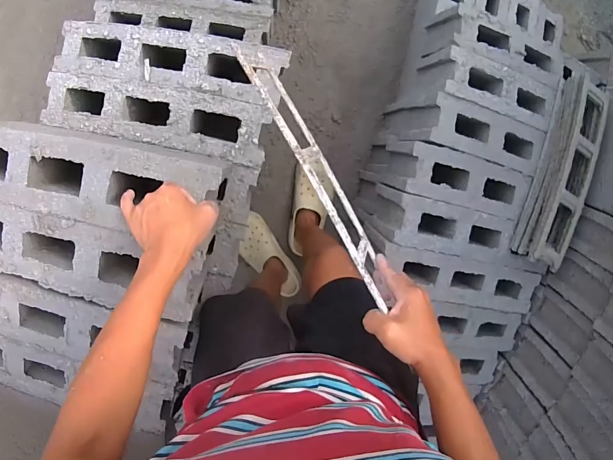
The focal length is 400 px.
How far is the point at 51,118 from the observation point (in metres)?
0.572

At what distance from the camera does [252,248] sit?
3.665 feet

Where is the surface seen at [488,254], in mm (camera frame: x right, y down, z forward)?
(387, 47, 781)

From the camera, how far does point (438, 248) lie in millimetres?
760

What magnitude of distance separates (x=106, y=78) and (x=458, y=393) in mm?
674

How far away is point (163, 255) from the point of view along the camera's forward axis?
35.9 cm

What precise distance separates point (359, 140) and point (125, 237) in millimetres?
823

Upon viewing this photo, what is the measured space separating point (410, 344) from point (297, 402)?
130 millimetres

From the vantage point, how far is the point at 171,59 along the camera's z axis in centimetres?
57.8

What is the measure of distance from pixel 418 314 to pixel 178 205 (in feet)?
0.874

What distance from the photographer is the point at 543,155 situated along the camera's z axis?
28.69 inches

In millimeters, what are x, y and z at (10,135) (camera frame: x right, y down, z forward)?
(-363, -126, 385)

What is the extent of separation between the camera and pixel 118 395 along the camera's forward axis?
0.276 m

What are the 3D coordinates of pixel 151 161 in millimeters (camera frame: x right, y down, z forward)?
(-170, -79, 415)

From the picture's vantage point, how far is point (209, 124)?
0.802 metres

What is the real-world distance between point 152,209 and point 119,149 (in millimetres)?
89

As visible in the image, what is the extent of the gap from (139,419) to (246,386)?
258 millimetres

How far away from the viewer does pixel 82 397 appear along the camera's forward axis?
0.243m
